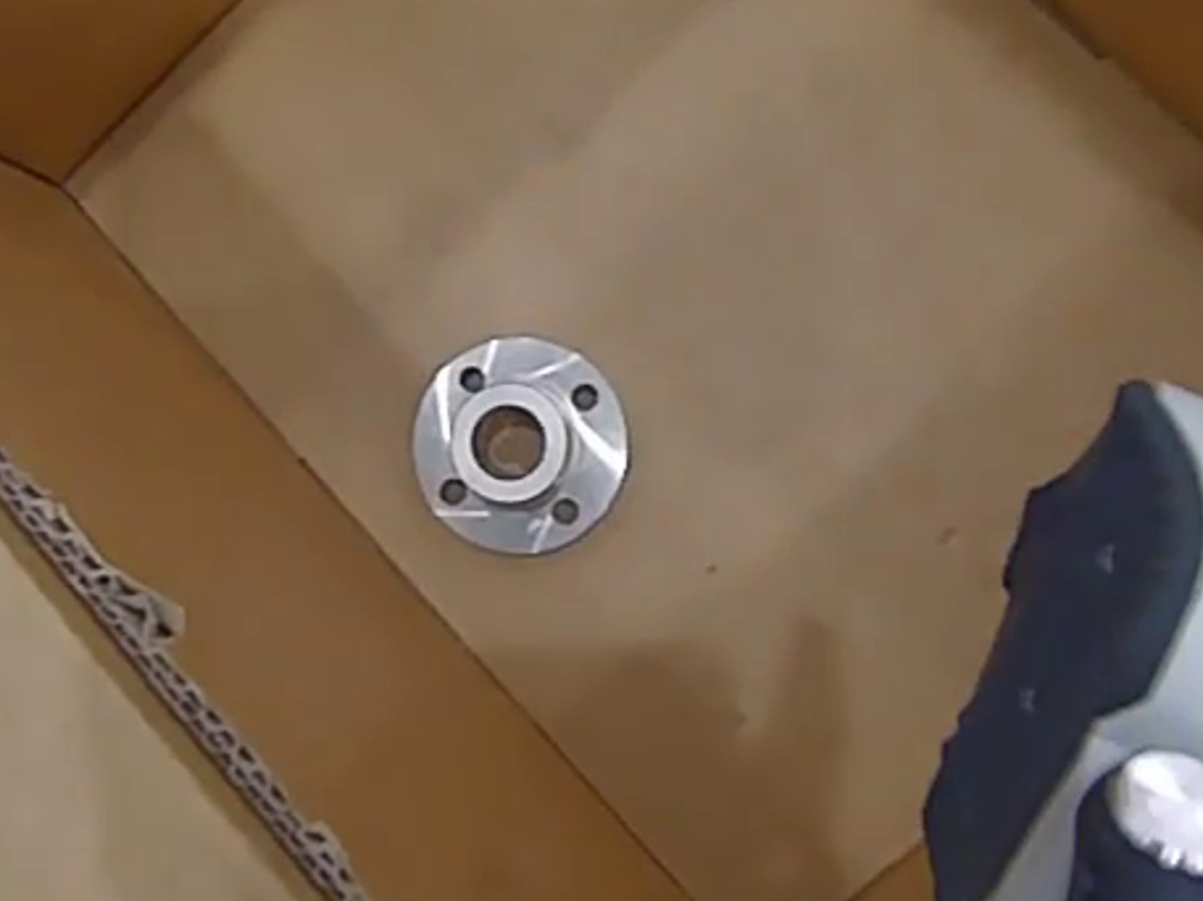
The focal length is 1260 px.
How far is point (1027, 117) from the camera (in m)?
0.31
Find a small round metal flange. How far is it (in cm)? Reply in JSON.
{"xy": [522, 443], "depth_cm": 32.8}
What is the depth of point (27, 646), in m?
0.19
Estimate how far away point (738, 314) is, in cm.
32.3
